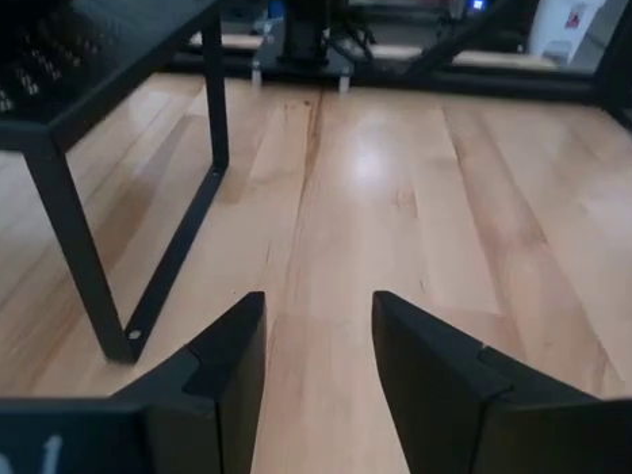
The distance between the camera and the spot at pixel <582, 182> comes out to 41 cm.
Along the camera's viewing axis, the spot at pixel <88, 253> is 17 cm out.
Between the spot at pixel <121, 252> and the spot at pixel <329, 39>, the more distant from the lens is the spot at pixel <329, 39>.
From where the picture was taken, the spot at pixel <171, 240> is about 30 cm away.
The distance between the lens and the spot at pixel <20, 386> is 21 cm.
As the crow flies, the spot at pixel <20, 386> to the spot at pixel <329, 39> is 49 cm.
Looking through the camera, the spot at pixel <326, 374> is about 23 cm away.
